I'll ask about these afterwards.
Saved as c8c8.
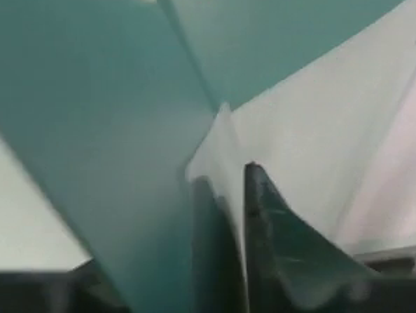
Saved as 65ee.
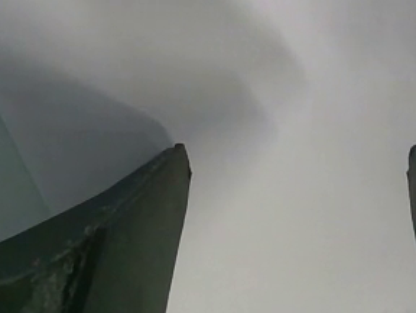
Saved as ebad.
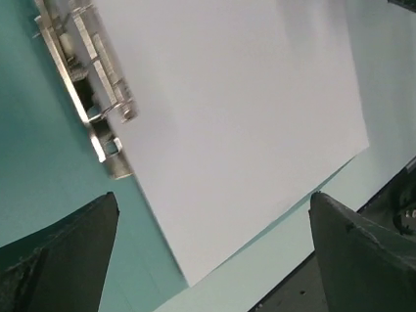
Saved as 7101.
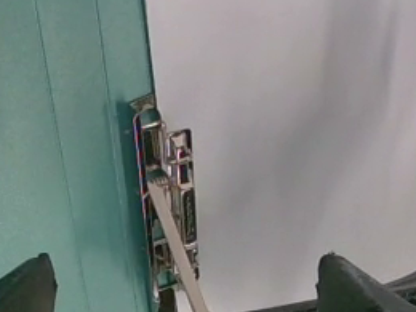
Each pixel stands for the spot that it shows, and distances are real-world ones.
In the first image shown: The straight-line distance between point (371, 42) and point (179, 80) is 6.4 inches.
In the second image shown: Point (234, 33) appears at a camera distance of 5.8 inches.
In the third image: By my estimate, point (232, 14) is 9.8 inches from the camera.
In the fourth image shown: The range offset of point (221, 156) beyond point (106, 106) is 1.6 inches.
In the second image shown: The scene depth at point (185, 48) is 5.5 inches.
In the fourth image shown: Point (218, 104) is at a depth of 9.7 inches.
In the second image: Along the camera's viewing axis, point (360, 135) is 7.8 inches out.
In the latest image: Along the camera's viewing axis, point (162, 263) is 9.7 inches out.
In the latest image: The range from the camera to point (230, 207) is 10.5 inches.
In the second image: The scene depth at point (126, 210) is 4.1 inches.
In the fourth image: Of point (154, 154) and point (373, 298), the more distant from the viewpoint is point (154, 154).
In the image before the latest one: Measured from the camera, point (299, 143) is 12.3 inches away.
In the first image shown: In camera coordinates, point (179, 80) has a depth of 12.9 inches.
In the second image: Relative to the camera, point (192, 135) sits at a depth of 6.0 inches.
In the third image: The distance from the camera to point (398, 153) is 16.1 inches.
